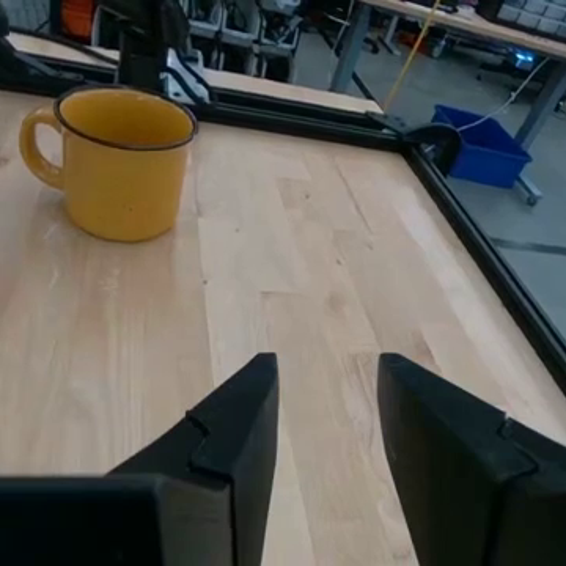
Width of the mug at (120, 158) please. [cm] Leave out the unit. 14.4
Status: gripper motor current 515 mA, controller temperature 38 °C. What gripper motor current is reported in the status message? The reported gripper motor current is 515 mA.
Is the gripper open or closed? The gripper is open.
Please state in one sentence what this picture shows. The picture shows a yellow mug with a dark rim on a light wooden tabletop, viewed from behind the black fingers of a gripper.
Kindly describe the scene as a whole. Two black gripper fingers extend over a pale wooden work surface edged with a black frame, and a yellow mug with a dark rim stands towards the upper left. Beyond the surface, a blue bin rests near the leg of another table on a grey floor. Various pieces of equipment are visible in the dim background.
